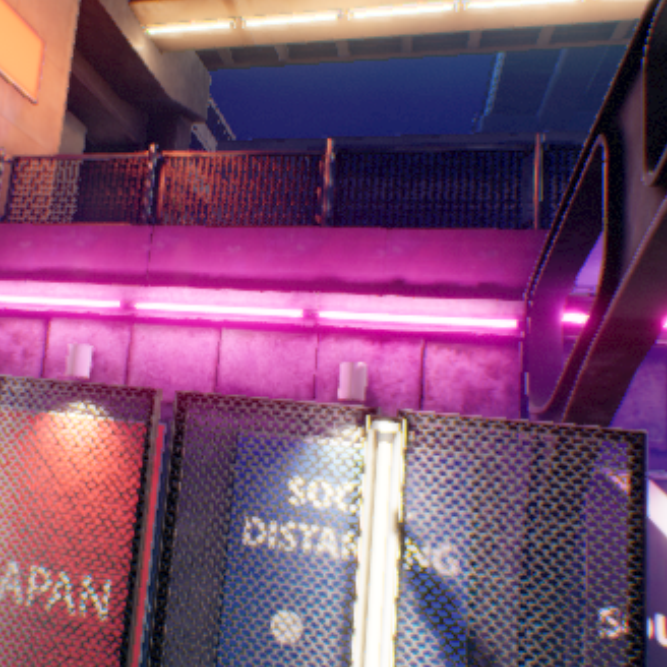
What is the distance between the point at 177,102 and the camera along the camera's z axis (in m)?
17.5

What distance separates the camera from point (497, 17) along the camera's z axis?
14.8m

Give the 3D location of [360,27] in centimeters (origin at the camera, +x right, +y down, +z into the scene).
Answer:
(52, -711, 1517)

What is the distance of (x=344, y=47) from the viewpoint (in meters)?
18.5

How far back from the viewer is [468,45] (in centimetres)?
1850

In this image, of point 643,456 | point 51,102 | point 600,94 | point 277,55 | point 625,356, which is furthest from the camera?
point 600,94

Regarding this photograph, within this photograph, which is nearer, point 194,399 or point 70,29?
point 194,399

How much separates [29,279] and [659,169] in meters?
7.68

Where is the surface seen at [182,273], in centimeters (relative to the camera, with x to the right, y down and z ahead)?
(-199, -78, 815)

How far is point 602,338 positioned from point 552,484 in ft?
5.67

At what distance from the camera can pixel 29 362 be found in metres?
8.15

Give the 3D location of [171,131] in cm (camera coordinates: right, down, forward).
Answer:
(-494, -611, 1886)

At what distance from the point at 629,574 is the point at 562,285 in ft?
10.5

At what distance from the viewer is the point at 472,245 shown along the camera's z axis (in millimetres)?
7807

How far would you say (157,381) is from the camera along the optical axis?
312 inches

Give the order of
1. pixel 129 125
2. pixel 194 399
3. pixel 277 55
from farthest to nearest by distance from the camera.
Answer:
1. pixel 277 55
2. pixel 129 125
3. pixel 194 399

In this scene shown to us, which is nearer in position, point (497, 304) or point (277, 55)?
point (497, 304)

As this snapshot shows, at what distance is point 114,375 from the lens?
7998mm

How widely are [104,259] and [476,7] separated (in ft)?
33.9

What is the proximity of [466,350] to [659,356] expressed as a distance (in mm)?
1879

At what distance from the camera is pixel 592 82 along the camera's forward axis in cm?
4956

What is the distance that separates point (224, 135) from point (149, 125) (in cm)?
2543

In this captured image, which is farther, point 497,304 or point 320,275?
point 320,275
